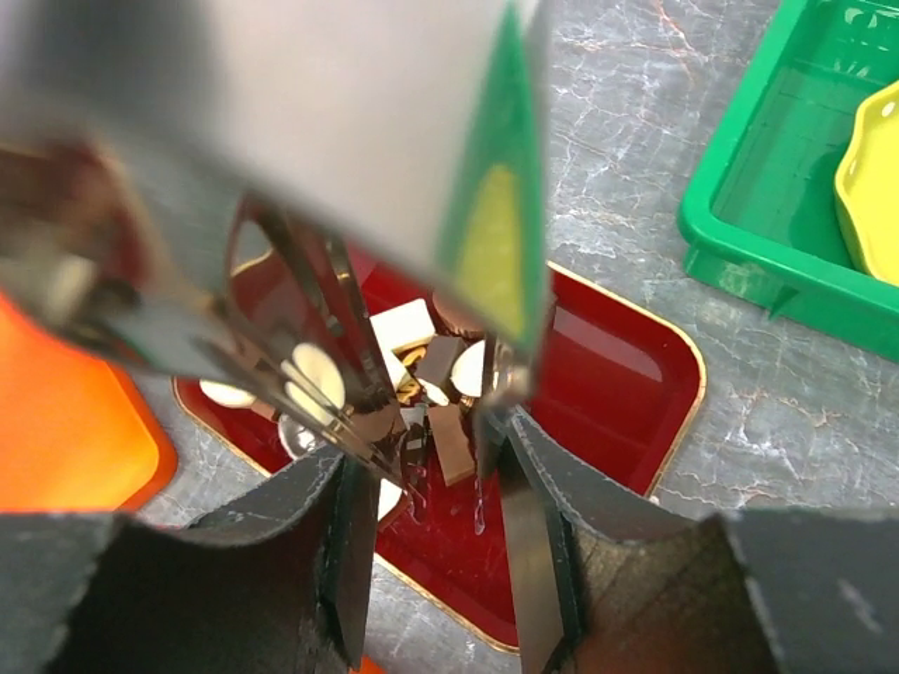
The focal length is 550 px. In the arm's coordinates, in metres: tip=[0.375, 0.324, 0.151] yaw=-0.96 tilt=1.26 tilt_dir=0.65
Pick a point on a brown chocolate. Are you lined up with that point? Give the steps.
Brown chocolate: pixel (451, 441)
Spot straight below the gripper: (474, 479)
Offset right in the picture: about -0.010 m
Offset up in the picture: about 0.017 m
Picture right, in the arm's axes = (cos(yaw), sin(yaw)) = (cos(-0.96), sin(-0.96)) = (0.574, -0.819)
Picture up, in the arm's axes = (-sin(yaw), cos(yaw)) = (0.819, 0.574)
Move = offset right * picture right + offset up * picture up = -0.010 * (0.574, -0.819) + 0.017 * (0.819, 0.574) = (0.008, 0.018) m
New position = tip + move = (0.375, 0.324) + (0.008, 0.018) = (0.383, 0.342) m
Length of the move = sqrt(0.008^2 + 0.018^2) = 0.01970 m
Lined up (within 0.02 m)? 0.01970 < 0.02, so yes
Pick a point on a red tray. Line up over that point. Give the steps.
Red tray: pixel (622, 385)
Spot straight below the gripper: (474, 479)
Offset right in the picture: about 0.076 m
Offset up in the picture: about 0.044 m
Picture right, in the arm's axes = (cos(yaw), sin(yaw)) = (cos(-0.96), sin(-0.96)) = (0.574, -0.819)
Picture up, in the arm's axes = (-sin(yaw), cos(yaw)) = (0.819, 0.574)
Move = offset right * picture right + offset up * picture up = 0.076 * (0.574, -0.819) + 0.044 * (0.819, 0.574) = (0.080, -0.037) m
New position = tip + move = (0.375, 0.324) + (0.080, -0.037) = (0.455, 0.287) m
Length of the move = sqrt(0.080^2 + (-0.037)^2) = 0.088 m
Already lined up (within 0.02 m)? 0.088 >= 0.02, so no
